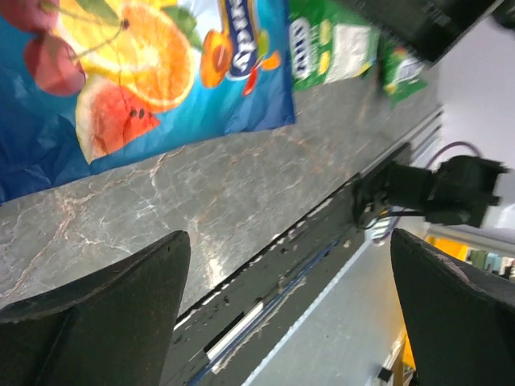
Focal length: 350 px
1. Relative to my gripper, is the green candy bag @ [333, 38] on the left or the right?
The side of the gripper that the green candy bag @ [333, 38] is on is the right.
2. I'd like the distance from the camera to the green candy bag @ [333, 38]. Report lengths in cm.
Measured from the camera, the green candy bag @ [333, 38] is 28.8 cm away.
